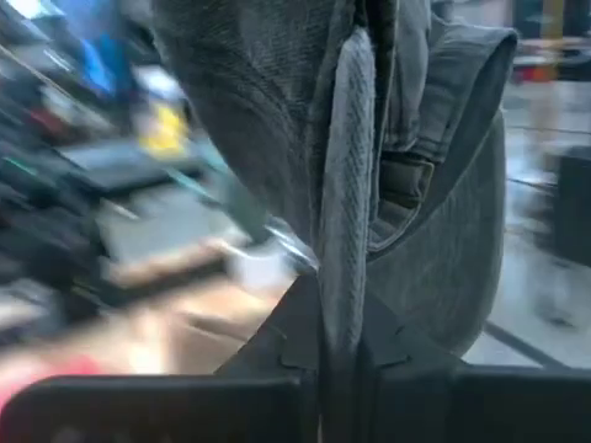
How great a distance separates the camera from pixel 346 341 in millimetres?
75

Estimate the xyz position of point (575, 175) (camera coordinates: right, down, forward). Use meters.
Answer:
(1.447, -0.238, 2.088)

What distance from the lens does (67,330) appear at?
0.620 m

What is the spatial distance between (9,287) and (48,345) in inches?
7.87

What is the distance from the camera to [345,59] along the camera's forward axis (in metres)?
0.075

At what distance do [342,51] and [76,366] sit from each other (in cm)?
53.5

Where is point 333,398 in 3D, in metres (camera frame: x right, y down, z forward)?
(0.007, 0.034, 0.076)

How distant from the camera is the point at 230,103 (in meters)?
0.101

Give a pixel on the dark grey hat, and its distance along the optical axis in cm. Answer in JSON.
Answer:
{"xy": [347, 234], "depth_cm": 7.7}

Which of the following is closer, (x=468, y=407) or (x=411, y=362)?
(x=468, y=407)

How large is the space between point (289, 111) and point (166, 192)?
0.971m

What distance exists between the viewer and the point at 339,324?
7.9 cm

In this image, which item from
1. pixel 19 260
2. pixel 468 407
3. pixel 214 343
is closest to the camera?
pixel 468 407

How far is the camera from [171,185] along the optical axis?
1.002 metres

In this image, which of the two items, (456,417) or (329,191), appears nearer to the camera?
(456,417)

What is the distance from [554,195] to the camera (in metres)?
2.198

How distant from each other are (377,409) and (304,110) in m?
0.059

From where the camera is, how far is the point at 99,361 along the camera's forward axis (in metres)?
0.557
